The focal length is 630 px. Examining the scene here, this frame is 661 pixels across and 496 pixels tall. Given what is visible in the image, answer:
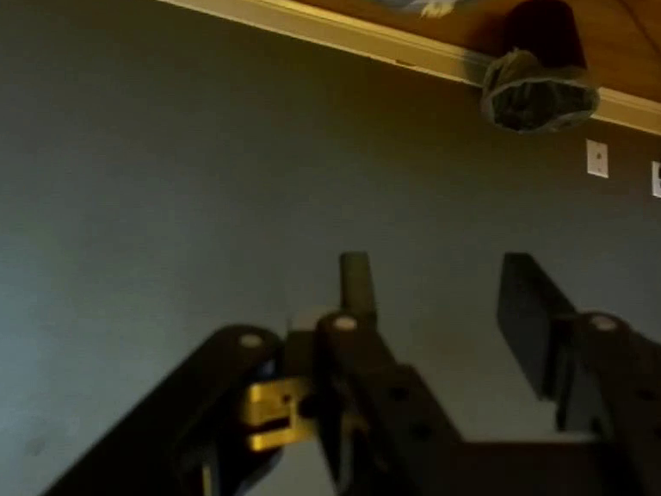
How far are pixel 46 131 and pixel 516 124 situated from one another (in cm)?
121.4

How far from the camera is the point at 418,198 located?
1.688m

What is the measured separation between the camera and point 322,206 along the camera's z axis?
1.619m

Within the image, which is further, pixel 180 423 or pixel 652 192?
pixel 652 192

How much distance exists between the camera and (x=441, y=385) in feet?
5.173

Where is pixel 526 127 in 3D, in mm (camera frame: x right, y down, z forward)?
(529, -328, 1713)

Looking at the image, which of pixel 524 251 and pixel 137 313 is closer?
pixel 137 313

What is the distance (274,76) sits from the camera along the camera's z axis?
1.687 m

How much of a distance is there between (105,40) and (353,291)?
65.16 inches

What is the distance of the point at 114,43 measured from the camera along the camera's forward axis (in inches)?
63.37

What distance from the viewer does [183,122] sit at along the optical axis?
1594mm

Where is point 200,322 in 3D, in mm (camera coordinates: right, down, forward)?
(-304, 174, 1478)

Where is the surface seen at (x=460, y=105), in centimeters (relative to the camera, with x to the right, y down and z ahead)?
(36.8, -40.6, 179.7)

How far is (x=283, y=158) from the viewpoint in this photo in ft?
5.347

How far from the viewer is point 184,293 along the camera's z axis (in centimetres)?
148.5

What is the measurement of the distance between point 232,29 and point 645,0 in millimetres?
1061

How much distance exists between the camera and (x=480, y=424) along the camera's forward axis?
1579 mm

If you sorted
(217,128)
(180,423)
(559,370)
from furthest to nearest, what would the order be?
(217,128)
(559,370)
(180,423)

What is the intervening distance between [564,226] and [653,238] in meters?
0.280

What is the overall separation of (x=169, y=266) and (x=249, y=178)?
29.9cm

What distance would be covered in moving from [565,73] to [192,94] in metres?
0.919

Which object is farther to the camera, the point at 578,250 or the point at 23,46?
the point at 578,250

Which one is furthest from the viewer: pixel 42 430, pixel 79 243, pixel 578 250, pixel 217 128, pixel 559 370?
pixel 578 250
